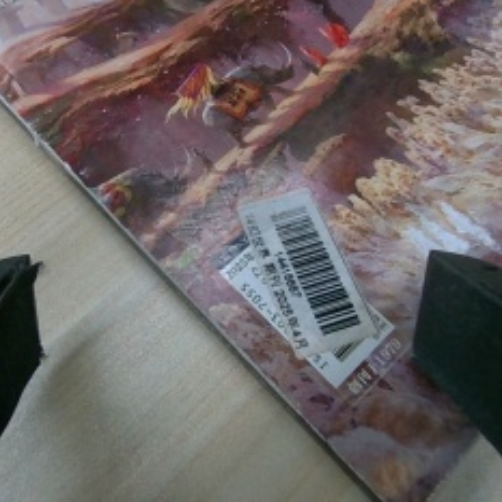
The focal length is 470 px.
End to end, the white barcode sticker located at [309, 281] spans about 39 mm.
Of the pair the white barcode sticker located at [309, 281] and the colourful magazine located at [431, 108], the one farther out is the colourful magazine.
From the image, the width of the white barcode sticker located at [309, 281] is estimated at 19 mm.
